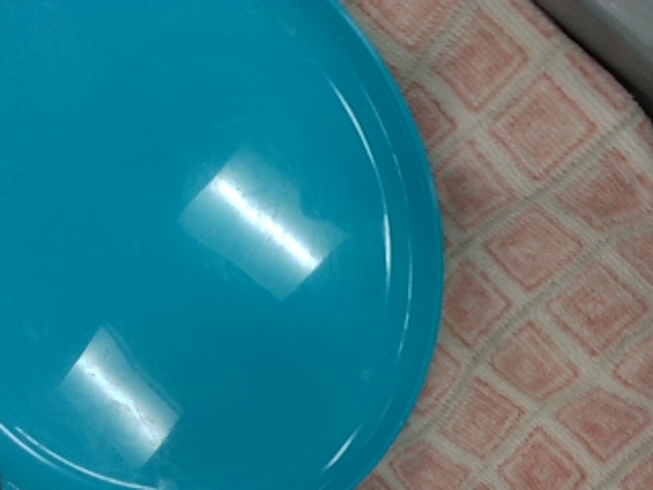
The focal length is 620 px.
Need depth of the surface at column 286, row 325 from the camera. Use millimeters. 164
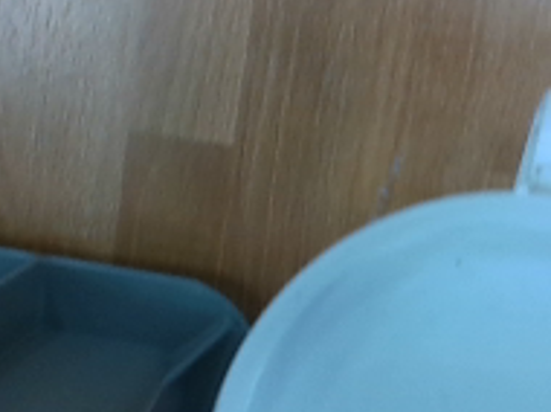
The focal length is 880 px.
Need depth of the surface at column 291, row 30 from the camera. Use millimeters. 221
